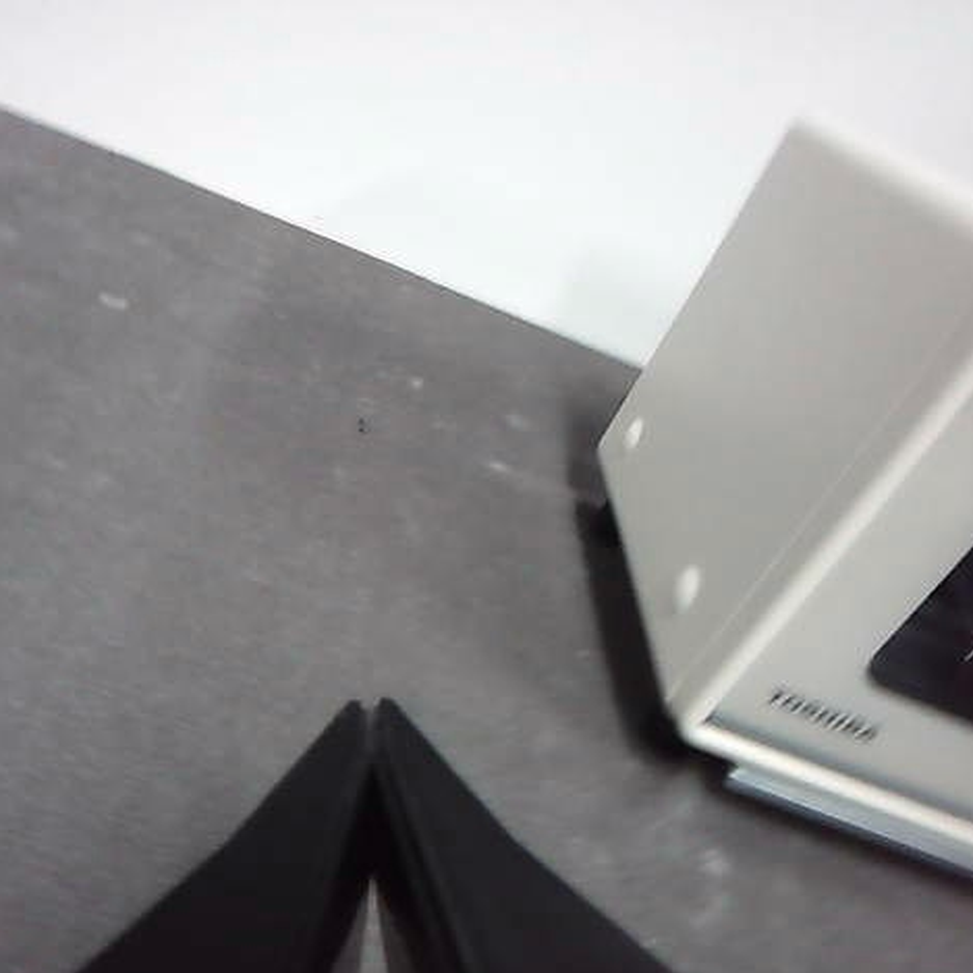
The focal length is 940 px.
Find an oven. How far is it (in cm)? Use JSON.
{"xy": [824, 476], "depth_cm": 29.1}
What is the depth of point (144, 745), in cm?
26.5
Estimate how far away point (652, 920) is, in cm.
28.7
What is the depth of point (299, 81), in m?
0.644
